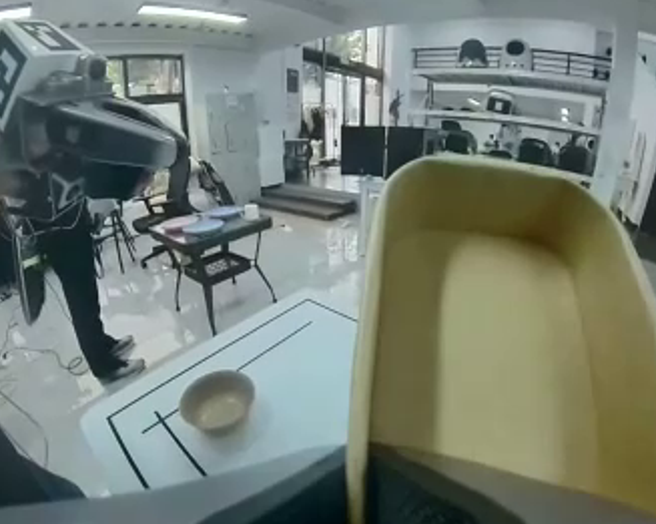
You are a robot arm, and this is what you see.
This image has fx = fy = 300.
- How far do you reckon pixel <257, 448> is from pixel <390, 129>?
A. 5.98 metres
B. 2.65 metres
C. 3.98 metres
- B
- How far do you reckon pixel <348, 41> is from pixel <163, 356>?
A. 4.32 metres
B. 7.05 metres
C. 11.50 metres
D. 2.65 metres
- B
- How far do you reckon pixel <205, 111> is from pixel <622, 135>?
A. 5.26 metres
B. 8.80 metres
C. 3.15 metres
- A
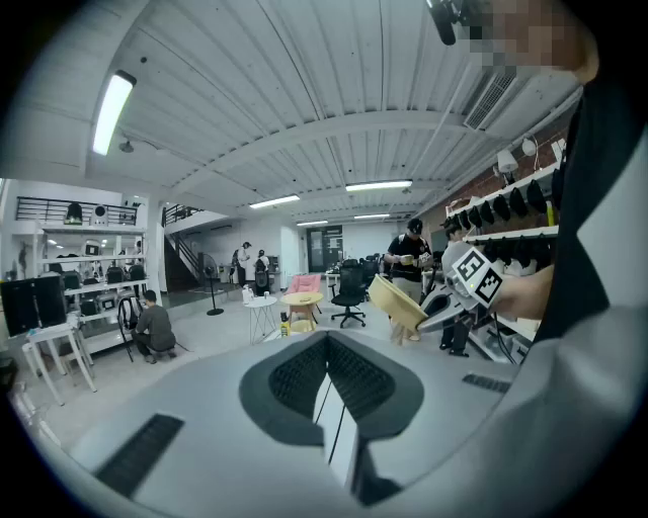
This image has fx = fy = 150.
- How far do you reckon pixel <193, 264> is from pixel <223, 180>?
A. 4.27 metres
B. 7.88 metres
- A
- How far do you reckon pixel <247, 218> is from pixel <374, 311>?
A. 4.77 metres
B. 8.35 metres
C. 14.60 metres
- A
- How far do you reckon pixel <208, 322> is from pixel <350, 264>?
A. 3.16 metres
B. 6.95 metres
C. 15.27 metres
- A
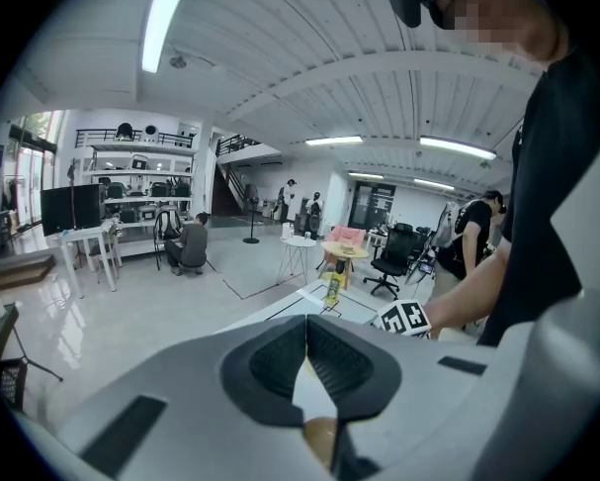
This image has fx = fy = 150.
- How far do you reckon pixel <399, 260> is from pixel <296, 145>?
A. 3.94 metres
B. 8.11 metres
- A
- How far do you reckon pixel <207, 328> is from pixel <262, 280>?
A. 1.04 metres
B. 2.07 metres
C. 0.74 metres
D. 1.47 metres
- A
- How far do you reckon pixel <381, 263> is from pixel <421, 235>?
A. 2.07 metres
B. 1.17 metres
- A
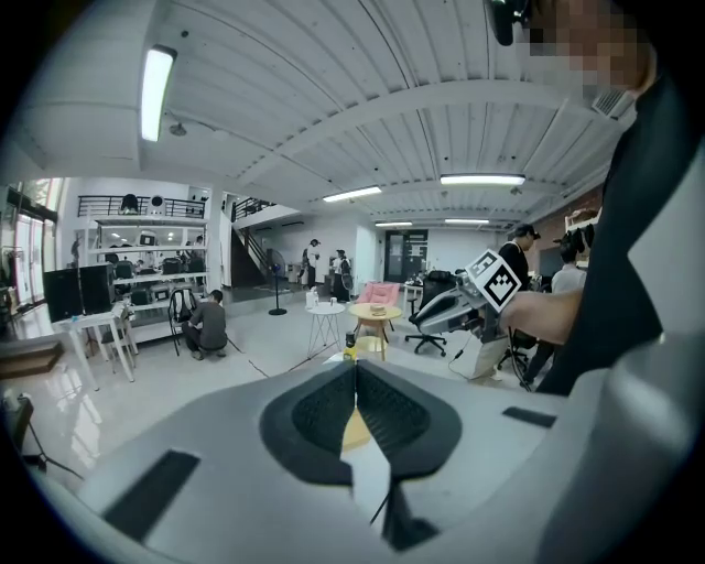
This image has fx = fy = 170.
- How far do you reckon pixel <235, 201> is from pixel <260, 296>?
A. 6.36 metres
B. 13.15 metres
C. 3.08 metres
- A
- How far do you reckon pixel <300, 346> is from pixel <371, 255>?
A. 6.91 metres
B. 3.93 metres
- B
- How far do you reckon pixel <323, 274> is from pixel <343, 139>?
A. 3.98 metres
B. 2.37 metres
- A
